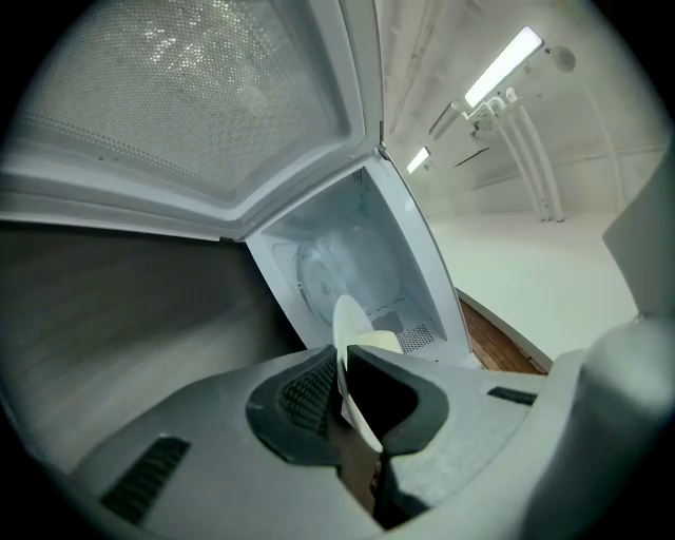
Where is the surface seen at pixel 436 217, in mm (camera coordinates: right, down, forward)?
(2576, -1309, 3744)

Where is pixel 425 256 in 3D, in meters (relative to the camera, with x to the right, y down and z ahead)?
(0.113, -0.014, 0.193)

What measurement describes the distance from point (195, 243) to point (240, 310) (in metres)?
0.102

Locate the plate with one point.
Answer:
[346, 323]

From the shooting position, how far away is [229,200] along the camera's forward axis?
151mm

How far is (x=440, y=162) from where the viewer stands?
227.4 centimetres

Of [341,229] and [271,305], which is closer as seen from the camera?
[271,305]

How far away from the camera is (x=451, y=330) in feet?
0.657

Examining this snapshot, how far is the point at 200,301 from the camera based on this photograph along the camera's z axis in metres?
0.138

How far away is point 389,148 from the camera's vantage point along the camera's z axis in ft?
12.291

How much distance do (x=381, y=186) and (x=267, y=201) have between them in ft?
0.467

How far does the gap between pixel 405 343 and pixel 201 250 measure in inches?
13.42

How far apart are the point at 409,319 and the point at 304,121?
14.50 inches

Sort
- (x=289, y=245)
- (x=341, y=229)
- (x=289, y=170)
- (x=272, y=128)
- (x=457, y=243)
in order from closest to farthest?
1. (x=272, y=128)
2. (x=289, y=170)
3. (x=289, y=245)
4. (x=341, y=229)
5. (x=457, y=243)

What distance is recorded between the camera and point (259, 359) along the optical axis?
0.173 meters

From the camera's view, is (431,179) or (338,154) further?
(431,179)

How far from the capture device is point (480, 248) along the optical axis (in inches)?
51.96

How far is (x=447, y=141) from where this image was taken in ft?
5.746
